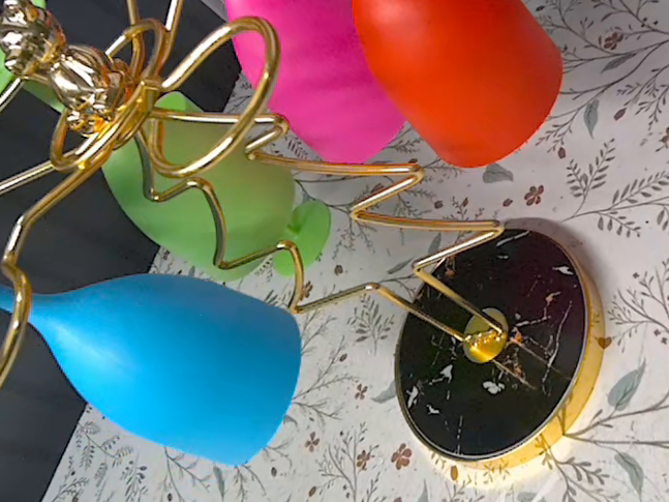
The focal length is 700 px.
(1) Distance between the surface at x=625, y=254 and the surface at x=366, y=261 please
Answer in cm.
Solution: 23.9 centimeters
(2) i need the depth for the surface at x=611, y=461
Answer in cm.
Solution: 38.0 centimeters
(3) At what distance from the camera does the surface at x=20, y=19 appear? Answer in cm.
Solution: 27.3 centimeters
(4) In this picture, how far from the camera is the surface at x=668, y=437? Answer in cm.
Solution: 36.1 centimeters
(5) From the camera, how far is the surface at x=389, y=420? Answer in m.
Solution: 0.516 meters
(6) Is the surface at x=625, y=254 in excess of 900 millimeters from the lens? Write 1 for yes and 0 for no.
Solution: 0
